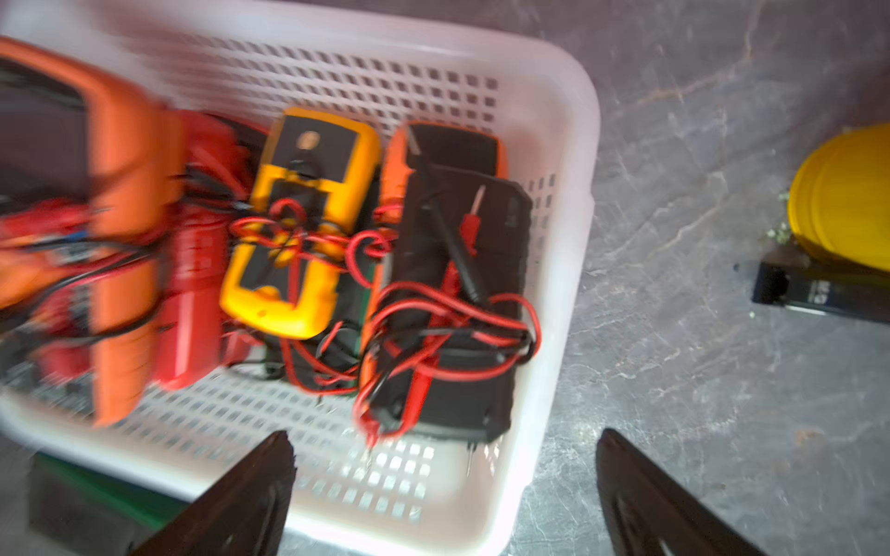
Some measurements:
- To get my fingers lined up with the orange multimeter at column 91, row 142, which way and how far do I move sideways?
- Something like 14.7 cm left.
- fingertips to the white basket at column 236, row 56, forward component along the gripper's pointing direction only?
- Roughly 15.8 cm.
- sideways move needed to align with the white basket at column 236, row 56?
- My estimate is 12.4 cm left.
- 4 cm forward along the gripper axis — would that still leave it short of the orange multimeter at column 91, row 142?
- Yes.
